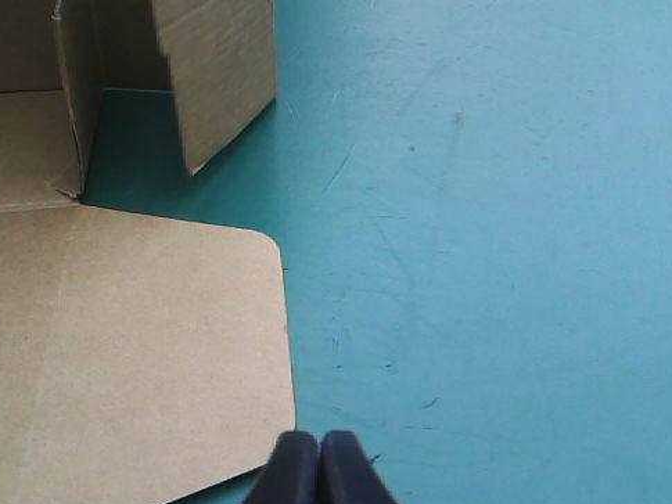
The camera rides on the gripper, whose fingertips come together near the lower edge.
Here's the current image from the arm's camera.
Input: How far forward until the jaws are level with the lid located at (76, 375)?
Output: Something like 5.7 inches.
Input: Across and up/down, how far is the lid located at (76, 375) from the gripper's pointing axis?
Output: Move the gripper 3.7 inches left and 2.1 inches down.
